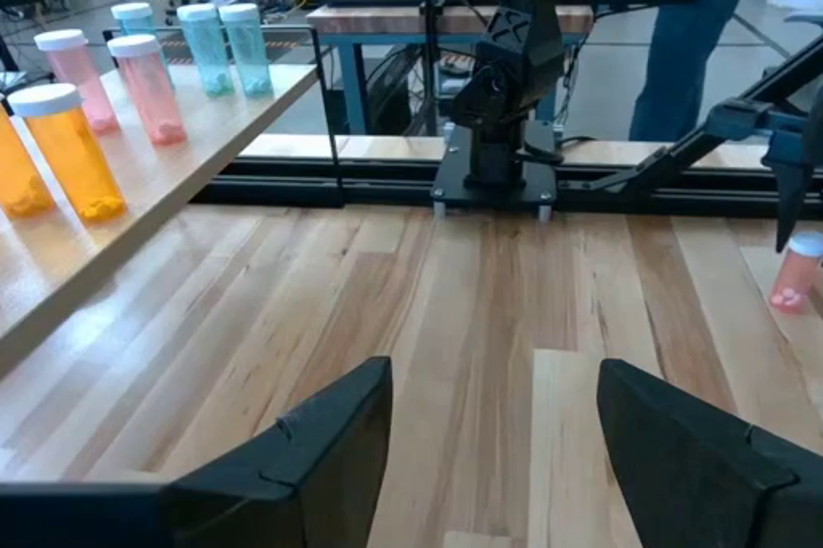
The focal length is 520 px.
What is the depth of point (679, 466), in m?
0.076
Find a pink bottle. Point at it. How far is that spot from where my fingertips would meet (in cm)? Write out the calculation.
Where the fingertips would meet: at (506, 384), depth ≈ 11.0 cm
Pink bottle: at (135, 50), depth ≈ 31.1 cm
Forward = object depth - fingertip depth = 31.1 - 11.0 = 20.1 cm
Right of the fingertips ≈ -20.5 cm
Down from the fingertips ≈ -16.6 cm
Total distance = √(forward² + right² + down²) = √(20.1² + (-20.5)² + (-16.6)²) = 33.2 cm
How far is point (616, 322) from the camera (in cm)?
41.6
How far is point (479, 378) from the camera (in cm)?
37.5
